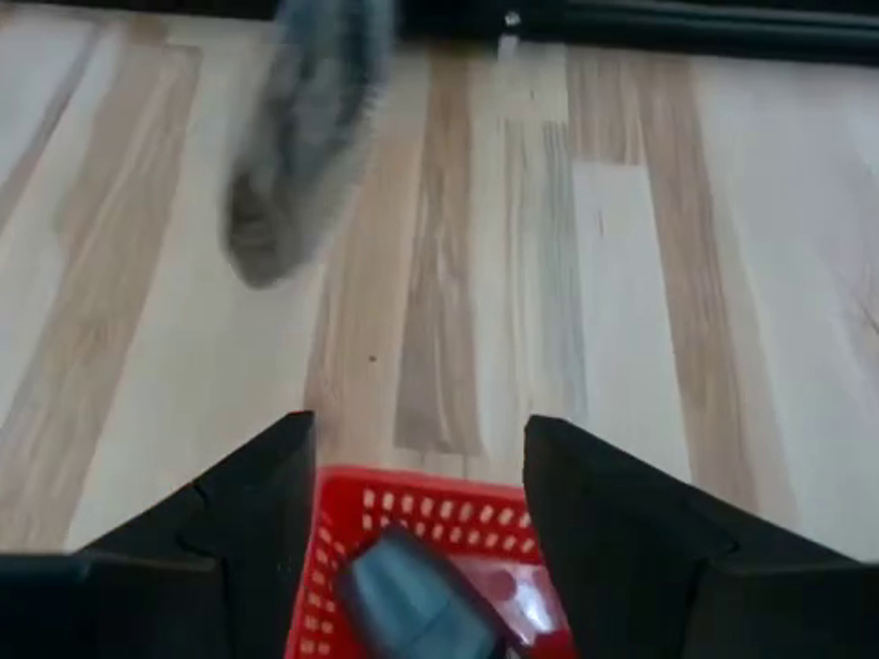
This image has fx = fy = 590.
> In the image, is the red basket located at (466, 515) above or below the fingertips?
below
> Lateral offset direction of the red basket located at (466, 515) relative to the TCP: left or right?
right
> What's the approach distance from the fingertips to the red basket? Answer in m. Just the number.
0.079
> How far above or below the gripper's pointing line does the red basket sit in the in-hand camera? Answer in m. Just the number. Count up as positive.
-0.080
